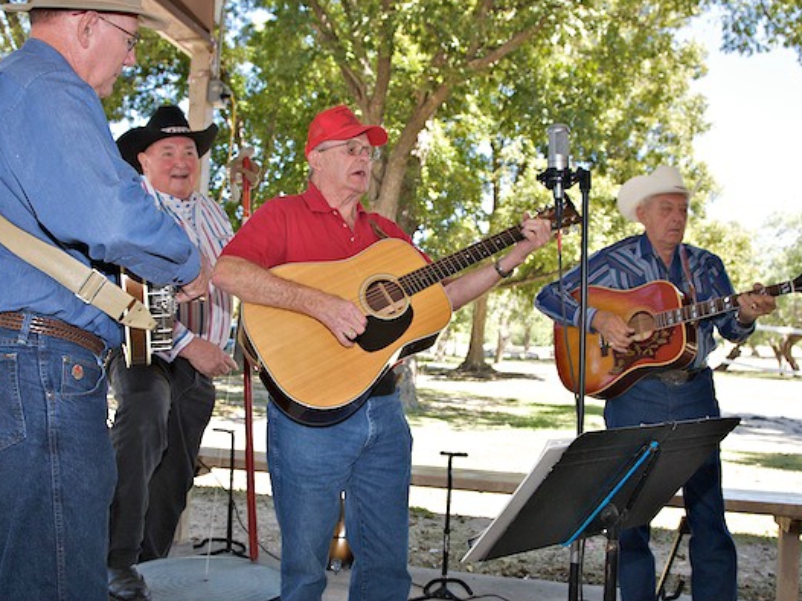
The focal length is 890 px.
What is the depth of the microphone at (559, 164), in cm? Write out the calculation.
Edge pixels: (560, 124), (560, 205)
Real size across the line of sight ≈ 24.7 cm
Apparent size = 205 - 124 = 81 px
Distance = focal length × real size / apparent size = 890 × 24.7 / 81 = 271.4 cm
